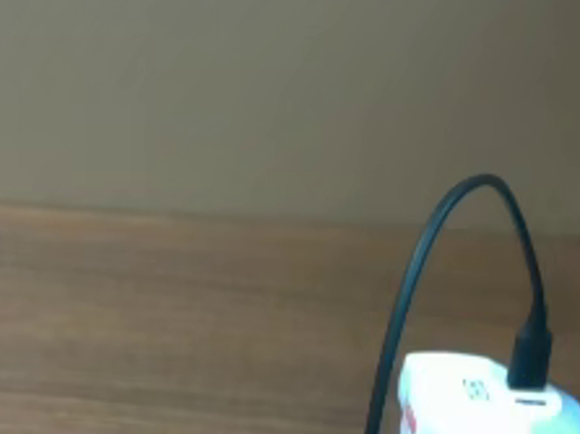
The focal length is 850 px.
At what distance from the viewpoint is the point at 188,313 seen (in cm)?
50.5

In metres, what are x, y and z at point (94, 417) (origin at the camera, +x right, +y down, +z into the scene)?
(-0.096, 0.099, 0.404)

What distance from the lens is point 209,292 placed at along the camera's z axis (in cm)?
53.2

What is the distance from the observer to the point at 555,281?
1.991 feet

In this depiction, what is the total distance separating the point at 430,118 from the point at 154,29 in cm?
20.7

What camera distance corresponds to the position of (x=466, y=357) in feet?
1.416

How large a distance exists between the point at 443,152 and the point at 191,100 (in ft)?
0.617

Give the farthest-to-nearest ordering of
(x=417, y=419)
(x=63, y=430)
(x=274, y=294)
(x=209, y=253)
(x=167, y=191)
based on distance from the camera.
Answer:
(x=167, y=191) > (x=209, y=253) > (x=274, y=294) > (x=63, y=430) > (x=417, y=419)

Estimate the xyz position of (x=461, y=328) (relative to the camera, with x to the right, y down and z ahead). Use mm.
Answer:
(100, 68, 530)

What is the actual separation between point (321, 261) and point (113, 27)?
21.7 centimetres

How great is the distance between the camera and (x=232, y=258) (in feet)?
1.899

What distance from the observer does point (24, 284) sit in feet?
1.685

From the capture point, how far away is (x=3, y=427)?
15.17 inches

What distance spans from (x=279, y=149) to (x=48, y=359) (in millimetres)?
257

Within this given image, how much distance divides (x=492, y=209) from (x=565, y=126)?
7.7 centimetres

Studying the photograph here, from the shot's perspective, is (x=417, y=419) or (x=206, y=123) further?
(x=206, y=123)

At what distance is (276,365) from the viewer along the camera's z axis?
46.7 cm

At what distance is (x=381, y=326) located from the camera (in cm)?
52.1

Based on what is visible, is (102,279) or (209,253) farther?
(209,253)

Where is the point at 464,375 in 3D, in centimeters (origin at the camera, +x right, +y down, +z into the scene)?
(7.1, 6.7, 37.1)

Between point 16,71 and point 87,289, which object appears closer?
point 87,289

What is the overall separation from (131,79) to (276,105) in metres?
0.106

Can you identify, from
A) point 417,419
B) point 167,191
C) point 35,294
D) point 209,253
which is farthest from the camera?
point 167,191
